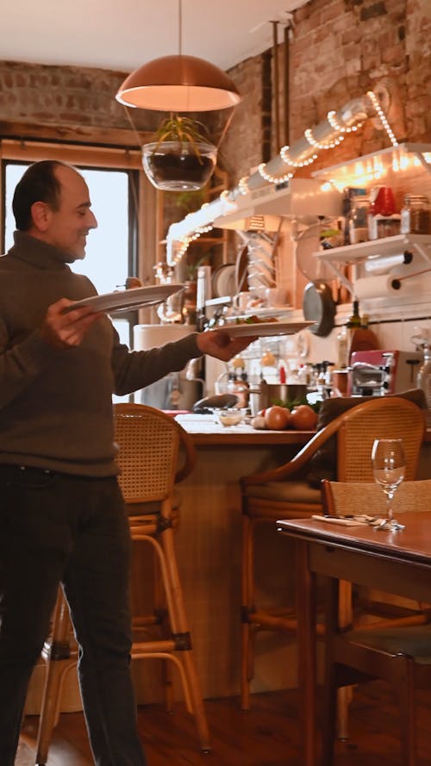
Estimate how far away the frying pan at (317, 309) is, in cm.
666.4
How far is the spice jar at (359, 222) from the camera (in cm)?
603.5
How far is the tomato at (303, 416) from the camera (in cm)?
407.0
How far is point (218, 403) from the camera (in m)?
5.17
